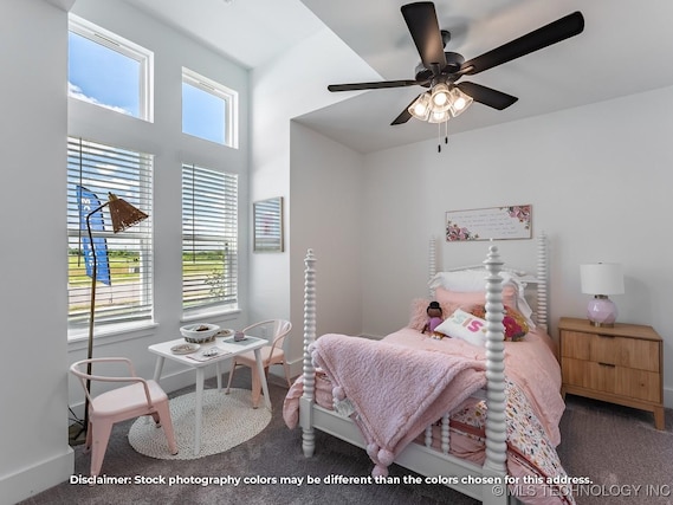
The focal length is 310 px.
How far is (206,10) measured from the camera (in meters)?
2.69

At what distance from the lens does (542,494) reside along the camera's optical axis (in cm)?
126

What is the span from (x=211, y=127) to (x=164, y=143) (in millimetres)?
649

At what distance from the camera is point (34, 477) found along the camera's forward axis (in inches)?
64.3

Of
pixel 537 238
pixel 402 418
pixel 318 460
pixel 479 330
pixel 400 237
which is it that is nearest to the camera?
pixel 402 418

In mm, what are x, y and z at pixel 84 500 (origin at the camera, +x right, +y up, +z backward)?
(-1323, -1303, -1607)

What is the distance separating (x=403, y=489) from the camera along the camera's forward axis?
172 cm

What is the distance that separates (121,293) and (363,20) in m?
2.81

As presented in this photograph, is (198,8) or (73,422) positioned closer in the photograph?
(73,422)

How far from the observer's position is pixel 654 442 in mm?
2125

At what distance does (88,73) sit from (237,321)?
2605 millimetres

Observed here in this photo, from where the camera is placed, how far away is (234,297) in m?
3.54

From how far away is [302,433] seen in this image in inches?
87.4

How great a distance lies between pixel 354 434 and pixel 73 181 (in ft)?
8.99

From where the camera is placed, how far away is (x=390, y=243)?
4.07 meters

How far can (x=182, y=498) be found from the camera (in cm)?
163

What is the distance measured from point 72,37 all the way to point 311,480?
3.63 meters

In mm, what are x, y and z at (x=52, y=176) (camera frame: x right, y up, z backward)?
(-1607, 428, -1728)

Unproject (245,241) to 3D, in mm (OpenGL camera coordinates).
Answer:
(-1070, 125, -3620)

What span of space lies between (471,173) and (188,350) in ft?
10.8

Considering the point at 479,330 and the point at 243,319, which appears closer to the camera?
the point at 479,330

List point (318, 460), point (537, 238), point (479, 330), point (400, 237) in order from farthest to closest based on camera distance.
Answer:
point (400, 237)
point (537, 238)
point (479, 330)
point (318, 460)

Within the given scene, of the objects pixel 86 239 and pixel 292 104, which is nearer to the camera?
pixel 86 239
